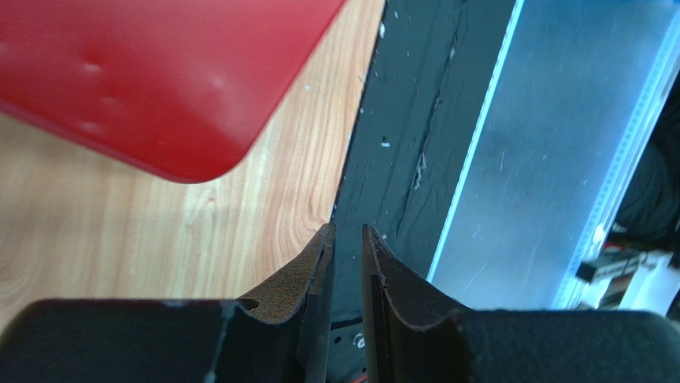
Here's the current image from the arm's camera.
Q: Looking from the camera, how much further away is pixel <570, 212> than pixel <314, 356>?
A: 41.0 cm
Q: Looking from the camera, how much further away is pixel <394, 233> than pixel <423, 309>?
A: 21.8 cm
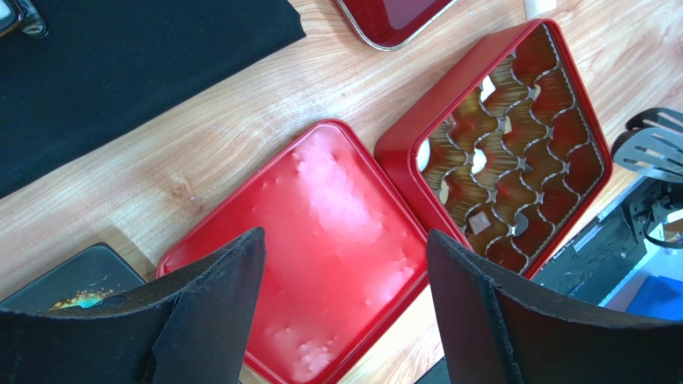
Q: Looking from the camera, how much further away is pixel <429, 308> than pixel <441, 182>?
A: 6.3 cm
Q: Looking from the camera, how much further away is pixel <574, 288> than pixel <522, 64>?
A: 11.9 cm
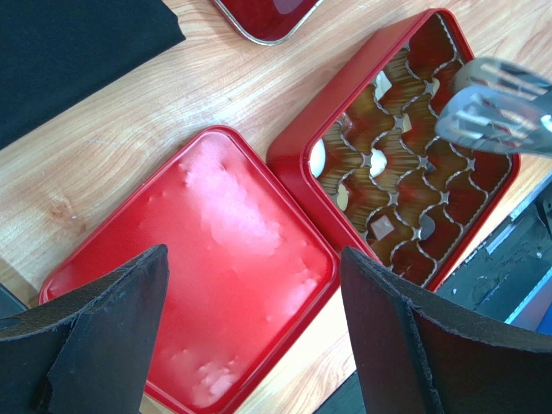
Q: Looking from the camera, how much further away is pixel <396, 79> than pixel <12, 226>?
A: 9.9 cm
Q: Looking from the camera, how much further away is pixel <450, 223> than pixel <202, 362>?
A: 5.5 cm
